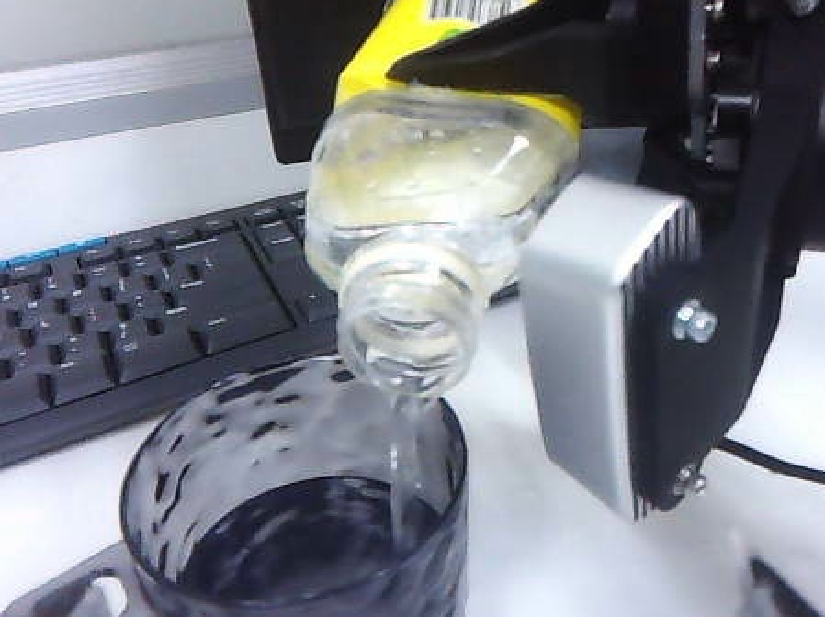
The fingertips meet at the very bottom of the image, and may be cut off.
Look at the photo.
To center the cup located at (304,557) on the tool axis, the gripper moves 47 mm to the left and 108 mm down.
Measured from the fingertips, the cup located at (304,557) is 156 mm away.
